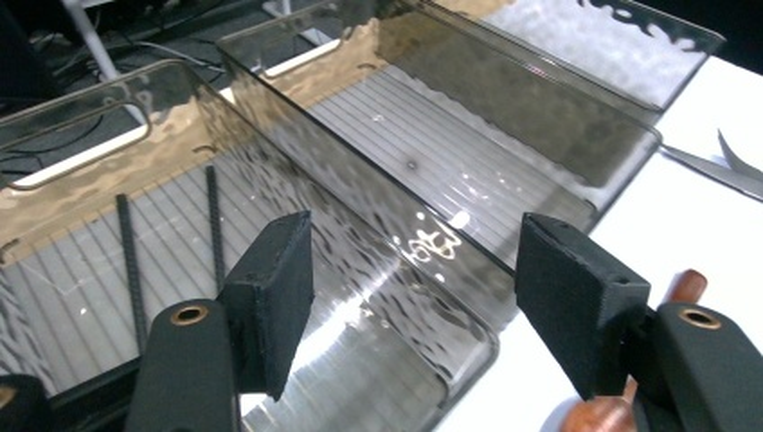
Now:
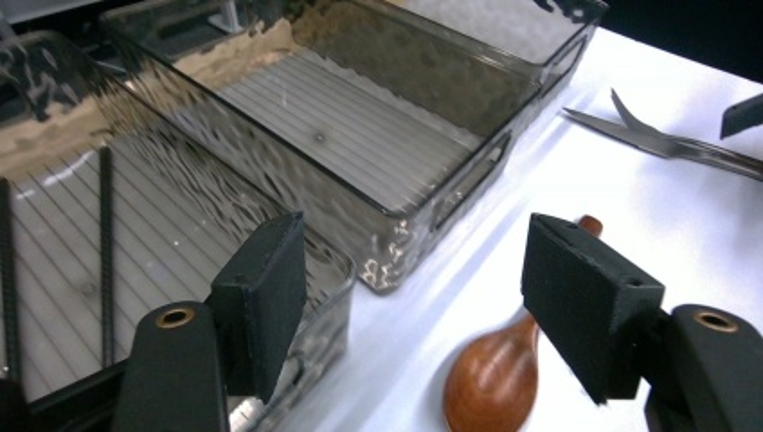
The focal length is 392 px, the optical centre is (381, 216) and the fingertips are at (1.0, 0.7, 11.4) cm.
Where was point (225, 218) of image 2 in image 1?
[334, 254]
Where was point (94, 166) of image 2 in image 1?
[201, 185]
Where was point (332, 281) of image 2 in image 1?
[459, 343]
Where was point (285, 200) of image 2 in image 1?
[390, 237]
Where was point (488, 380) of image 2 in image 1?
out of view
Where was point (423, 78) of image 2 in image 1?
[520, 109]
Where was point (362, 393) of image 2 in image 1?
out of view
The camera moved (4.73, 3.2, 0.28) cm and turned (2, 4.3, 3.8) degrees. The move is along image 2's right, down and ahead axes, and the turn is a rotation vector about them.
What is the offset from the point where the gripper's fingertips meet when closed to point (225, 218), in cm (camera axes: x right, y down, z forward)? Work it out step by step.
Match in image 1: (334, 254)
Lens distortion: small
Corrected for the turn = (334, 254) rotated by (-2, -4.3, -3.8) degrees = (307, 272)
Parallax in x = 307 - 225 = 82 px
Pixels from centre = 307 - 381 = -74 px
Depth = (focal length * move right - pixels from centre * move ahead) / parallax = (392 * 4.73 - (-74) * 0.28) / 82 = (1854.16 - (-20.72)) / 82 = 1874.88 / 82 = 22.9 cm
Right of the camera = (x - centre x) * depth / focal length = (225 - 381) * 22.9 / 392 = -9.1 cm
Down from the camera = (y - centre y) * depth / focal length = (218 - 216) * 22.9 / 392 = 0.1 cm
Offset = (right, down, depth) - fingertips = (-9.1, 0.1, 22.9) - (1.0, 0.7, 11.4) = (-10.1, -0.6, 11.5) cm
Between the fingers? no
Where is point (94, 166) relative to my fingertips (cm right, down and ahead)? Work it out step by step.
Match in image 1: (201, 185)
Lens distortion: small
Corrected for the turn = (201, 185) rotated by (-2, -4.3, -3.8) degrees = (163, 211)
Parallax in x = 163 - 94 = 69 px
Pixels from centre = 163 - 381 = -218 px
Depth = (focal length * move right - pixels from centre * move ahead) / parallax = (392 * 4.73 - (-218) * 0.28) / 69 = (1854.16 - (-61.04)) / 69 = 1915.2 / 69 = 27.8 cm
Right of the camera ≈ -20.6 cm
Down from the camera ≈ -3.6 cm
Offset = (right, down, depth) - fingertips = (-20.6, -3.6, 27.8) - (1.0, 0.7, 11.4) = (-21.6, -4.3, 16.4) cm
Between the fingers? no
